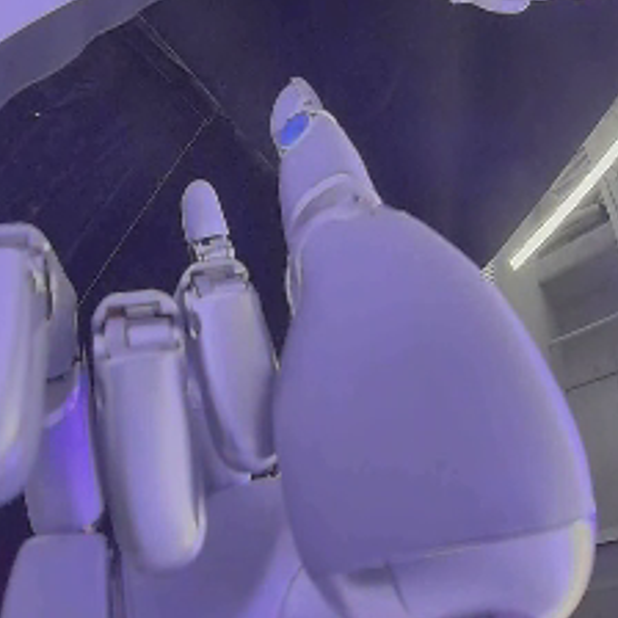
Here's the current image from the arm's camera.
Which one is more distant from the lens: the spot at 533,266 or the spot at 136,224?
the spot at 533,266
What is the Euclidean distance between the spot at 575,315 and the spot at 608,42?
approx. 89 inches
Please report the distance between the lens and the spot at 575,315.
approx. 105 inches
